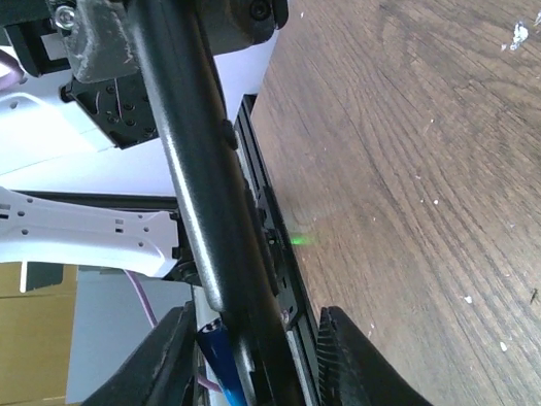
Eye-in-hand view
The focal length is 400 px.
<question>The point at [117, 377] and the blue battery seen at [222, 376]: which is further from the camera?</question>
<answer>The blue battery seen at [222, 376] is farther.</answer>
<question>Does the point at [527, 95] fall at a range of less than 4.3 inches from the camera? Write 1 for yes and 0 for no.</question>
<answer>0</answer>
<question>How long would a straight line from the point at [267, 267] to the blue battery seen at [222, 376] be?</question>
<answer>Around 1.1 inches.</answer>
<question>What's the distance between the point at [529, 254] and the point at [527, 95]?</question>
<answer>approx 3.5 inches</answer>
